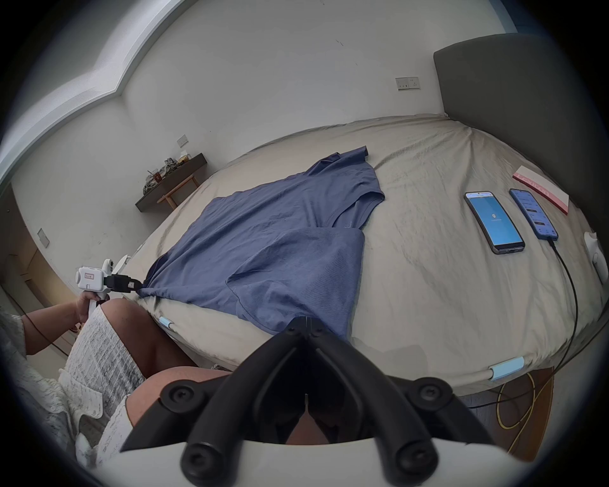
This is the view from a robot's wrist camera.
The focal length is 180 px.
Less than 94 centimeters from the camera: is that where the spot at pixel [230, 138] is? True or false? False
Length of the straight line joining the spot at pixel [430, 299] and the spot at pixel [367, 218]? Approx. 18.3 centimeters
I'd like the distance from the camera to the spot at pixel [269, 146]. Approx. 133.7 centimeters
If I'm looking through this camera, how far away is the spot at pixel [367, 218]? Approx. 31.6 centimeters
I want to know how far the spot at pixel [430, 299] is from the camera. Approx. 17.7 centimeters
